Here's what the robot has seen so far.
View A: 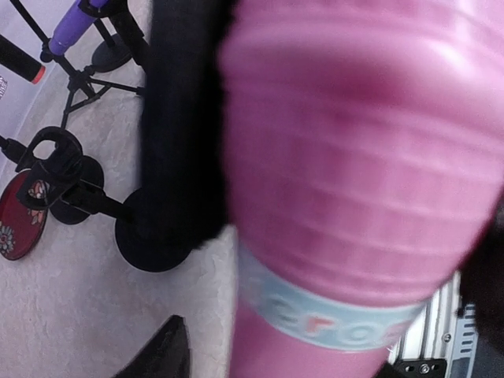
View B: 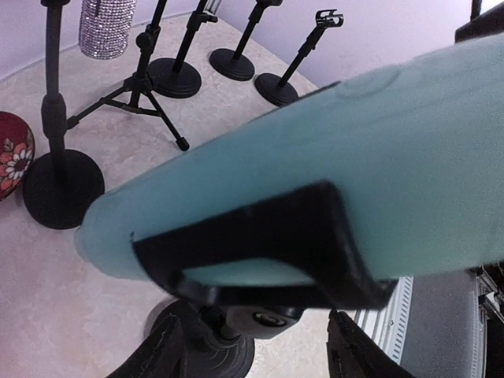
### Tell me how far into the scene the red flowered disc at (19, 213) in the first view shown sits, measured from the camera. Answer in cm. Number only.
36

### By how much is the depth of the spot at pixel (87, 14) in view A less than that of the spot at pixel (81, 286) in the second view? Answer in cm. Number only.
6

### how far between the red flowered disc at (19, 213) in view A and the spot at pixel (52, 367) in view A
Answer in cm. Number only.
26

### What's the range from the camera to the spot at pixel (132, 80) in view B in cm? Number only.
34

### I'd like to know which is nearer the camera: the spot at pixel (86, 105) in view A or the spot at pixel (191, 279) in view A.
spot at pixel (191, 279) in view A

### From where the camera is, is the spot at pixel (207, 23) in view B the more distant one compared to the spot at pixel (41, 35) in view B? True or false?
true

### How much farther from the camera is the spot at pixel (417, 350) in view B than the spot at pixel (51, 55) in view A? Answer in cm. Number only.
12

